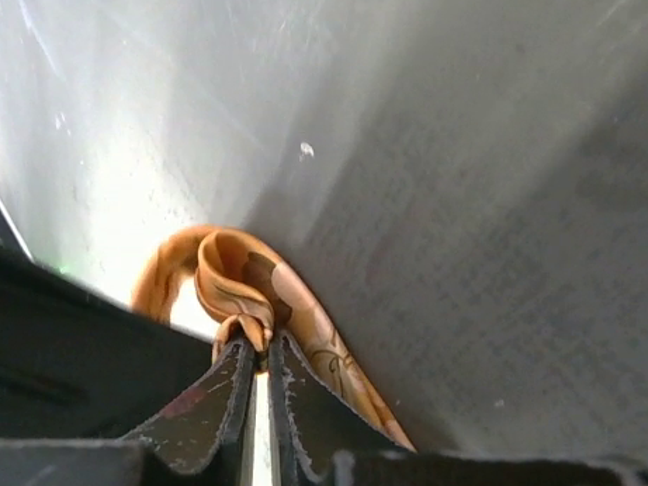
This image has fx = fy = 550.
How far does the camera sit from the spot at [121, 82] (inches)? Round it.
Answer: Approximately 7 inches.
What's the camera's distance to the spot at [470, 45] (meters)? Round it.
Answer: That's 0.08 meters.
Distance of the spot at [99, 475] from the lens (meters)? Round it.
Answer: It's about 0.03 meters away.
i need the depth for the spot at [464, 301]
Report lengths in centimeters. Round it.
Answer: 10 centimeters.
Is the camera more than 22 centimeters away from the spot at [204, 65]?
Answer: no
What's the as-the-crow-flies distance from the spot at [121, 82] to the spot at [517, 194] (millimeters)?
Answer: I'd say 136 millimeters.
